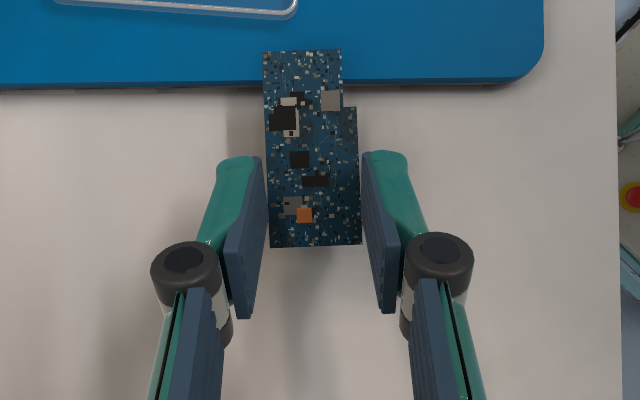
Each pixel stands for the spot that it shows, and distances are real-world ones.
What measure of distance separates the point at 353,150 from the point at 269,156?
28 mm

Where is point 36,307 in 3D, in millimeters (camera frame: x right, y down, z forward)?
(-115, 44, 188)

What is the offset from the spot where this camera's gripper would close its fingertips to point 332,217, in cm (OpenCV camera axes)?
(0.6, 0.2, 1.8)

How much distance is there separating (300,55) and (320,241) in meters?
0.063

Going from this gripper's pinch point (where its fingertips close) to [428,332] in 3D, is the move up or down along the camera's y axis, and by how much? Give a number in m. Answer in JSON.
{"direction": "down", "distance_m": 0.020}

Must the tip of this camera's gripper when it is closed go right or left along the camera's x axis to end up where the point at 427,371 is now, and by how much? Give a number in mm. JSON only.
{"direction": "right", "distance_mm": 21}

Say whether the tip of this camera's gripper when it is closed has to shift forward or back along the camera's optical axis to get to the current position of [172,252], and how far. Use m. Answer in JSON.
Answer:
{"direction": "back", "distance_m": 0.032}

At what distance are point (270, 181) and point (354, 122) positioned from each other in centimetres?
3.4

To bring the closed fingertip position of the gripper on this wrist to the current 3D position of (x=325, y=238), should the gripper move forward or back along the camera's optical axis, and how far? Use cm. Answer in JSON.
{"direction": "forward", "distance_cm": 1.9}

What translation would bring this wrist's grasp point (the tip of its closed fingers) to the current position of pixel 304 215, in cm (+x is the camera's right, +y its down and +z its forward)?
(-0.3, 0.1, 1.8)

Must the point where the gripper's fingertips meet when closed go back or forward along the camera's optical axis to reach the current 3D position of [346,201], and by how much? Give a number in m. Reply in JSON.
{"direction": "forward", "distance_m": 0.019}

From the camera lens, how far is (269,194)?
15.5cm

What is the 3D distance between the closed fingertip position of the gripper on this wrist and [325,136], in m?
0.032

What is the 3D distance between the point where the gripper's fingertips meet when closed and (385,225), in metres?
0.031

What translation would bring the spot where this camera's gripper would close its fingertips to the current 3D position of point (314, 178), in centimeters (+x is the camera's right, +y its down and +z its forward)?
(0.0, -1.1, 1.8)

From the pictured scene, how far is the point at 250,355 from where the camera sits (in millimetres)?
187

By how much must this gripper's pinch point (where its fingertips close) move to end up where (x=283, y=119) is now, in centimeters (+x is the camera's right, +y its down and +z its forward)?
(-1.0, -3.1, 1.8)

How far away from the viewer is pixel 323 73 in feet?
0.511

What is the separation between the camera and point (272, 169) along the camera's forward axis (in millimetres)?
155

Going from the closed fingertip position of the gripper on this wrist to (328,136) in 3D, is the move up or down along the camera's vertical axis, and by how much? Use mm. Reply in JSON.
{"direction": "up", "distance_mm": 25}
